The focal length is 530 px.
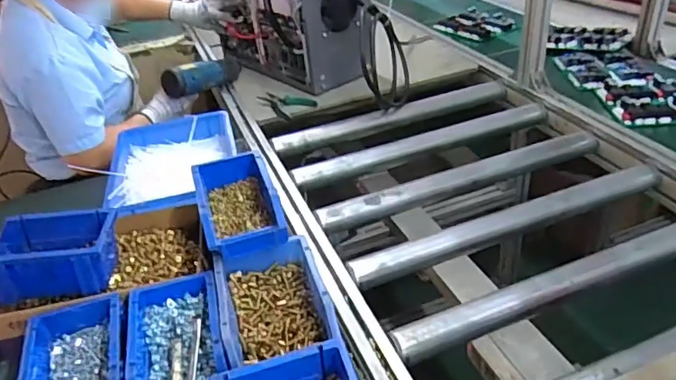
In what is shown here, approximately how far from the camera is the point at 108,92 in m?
1.175

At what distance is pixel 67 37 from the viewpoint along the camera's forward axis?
1080 millimetres

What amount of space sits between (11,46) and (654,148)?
126.6 cm

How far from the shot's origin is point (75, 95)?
1.078 m

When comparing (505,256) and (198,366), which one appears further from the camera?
(505,256)

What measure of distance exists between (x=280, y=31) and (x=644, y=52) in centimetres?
90.8

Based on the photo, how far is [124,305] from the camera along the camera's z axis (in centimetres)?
62.6

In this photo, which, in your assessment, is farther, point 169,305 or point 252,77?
point 252,77

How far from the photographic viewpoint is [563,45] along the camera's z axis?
1.351 meters

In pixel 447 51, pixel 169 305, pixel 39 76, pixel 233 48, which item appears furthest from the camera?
pixel 233 48

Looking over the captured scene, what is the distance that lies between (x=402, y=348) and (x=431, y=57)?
3.178 ft

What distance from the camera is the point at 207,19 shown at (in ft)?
4.772

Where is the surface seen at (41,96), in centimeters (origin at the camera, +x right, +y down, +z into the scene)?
(-59.3, -18.7, 106.6)

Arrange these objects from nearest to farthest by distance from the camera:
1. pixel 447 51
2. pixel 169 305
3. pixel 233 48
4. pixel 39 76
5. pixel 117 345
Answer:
pixel 117 345, pixel 169 305, pixel 39 76, pixel 447 51, pixel 233 48

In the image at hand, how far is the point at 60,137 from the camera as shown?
3.627 feet

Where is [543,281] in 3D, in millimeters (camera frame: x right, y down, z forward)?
(292, 130, 754)

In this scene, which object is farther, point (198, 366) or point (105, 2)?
point (105, 2)

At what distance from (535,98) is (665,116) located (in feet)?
0.867

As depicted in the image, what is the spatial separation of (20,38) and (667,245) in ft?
3.986

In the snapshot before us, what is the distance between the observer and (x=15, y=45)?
106.5 centimetres

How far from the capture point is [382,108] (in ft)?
3.934

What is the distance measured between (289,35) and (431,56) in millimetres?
391

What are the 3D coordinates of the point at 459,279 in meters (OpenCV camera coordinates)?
(0.243, 0.180, 1.068)
